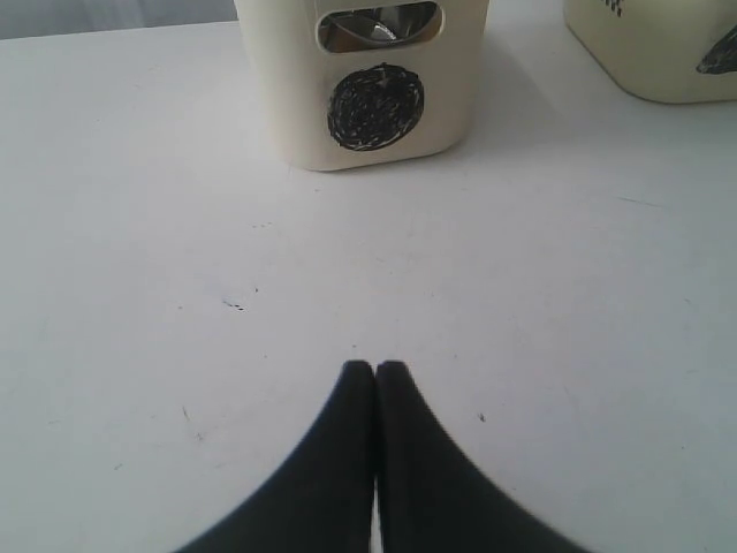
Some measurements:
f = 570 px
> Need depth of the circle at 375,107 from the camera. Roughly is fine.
Roughly 38 cm
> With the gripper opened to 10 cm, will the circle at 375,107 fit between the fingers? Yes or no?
Yes
